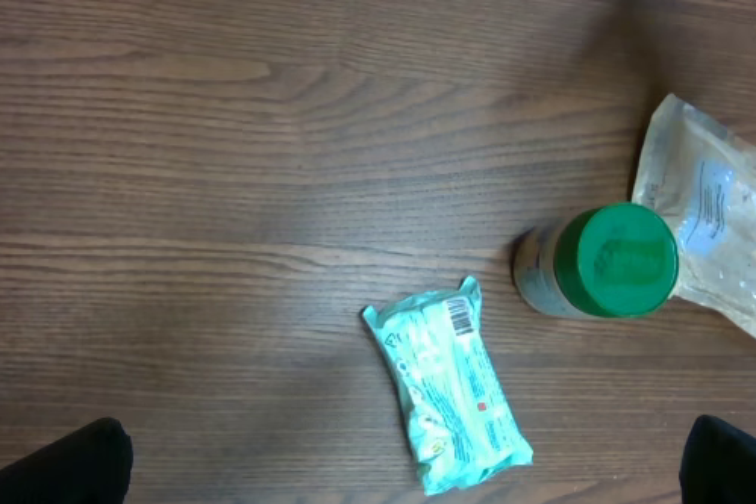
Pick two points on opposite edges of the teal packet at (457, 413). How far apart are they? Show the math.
True size ≈ 12.4 cm
Edge pixels: (419, 295), (479, 481)
Size in pixels = √((479 - 419)² + (481 - 295)²) = 195 px
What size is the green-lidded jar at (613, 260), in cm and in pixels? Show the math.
True size ≈ 9.7 cm
Edge pixels: (514, 260), (677, 260)
Size in pixels = 677 - 514 = 163 px
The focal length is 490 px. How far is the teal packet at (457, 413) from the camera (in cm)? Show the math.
Distance from the camera = focal length × true size / size in pixels = 490 × 12.4 / 195 = 31.2 cm
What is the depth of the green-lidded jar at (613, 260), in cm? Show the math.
Distance from the camera = focal length × true size / size in pixels = 490 × 9.7 / 163 = 29.2 cm
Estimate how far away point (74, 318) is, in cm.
29.7
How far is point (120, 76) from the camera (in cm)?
31.2
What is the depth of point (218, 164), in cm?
31.9
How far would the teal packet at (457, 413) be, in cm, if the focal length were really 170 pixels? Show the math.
Distance from the camera = focal length × true size / size in pixels = 170 × 12.4 / 195 = 10.8 cm
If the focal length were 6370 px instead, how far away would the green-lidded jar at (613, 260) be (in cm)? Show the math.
Distance from the camera = focal length × true size / size in pixels = 6370 × 9.7 / 163 = 379.1 cm
